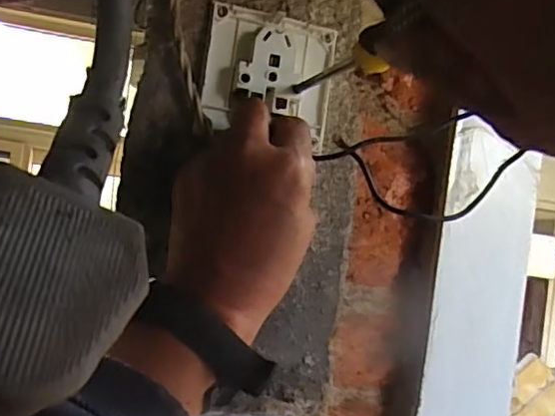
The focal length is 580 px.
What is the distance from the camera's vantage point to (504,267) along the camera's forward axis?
437 mm

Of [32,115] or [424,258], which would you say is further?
[32,115]

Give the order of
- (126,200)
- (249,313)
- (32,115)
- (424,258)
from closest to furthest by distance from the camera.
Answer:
(249,313)
(126,200)
(424,258)
(32,115)

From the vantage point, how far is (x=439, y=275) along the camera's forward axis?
0.41 m

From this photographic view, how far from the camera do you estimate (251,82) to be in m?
0.37

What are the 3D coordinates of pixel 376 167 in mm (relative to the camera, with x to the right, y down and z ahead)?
(73, -30, 429)

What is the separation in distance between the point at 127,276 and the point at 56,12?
2.67m

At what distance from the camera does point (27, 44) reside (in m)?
2.43

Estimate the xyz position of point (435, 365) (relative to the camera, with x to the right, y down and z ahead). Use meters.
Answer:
(0.113, 0.113, 0.415)

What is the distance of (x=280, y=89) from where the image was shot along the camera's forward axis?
0.38 m

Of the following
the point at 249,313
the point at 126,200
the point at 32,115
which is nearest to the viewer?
the point at 249,313

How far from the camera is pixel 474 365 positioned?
0.43 meters

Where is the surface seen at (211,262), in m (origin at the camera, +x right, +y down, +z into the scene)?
(-0.033, 0.028, 0.291)

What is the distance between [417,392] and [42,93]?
2.37 meters

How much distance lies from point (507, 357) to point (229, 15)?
0.32 metres

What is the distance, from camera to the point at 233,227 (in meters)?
0.29

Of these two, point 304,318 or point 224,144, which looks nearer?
point 224,144

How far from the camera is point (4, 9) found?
2.40 m

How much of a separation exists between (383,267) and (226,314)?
6.93 inches

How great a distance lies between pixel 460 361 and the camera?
0.42 m

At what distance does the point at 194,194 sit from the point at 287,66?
0.12 m

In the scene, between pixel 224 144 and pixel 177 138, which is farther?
pixel 177 138

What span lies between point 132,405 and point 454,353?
0.871ft
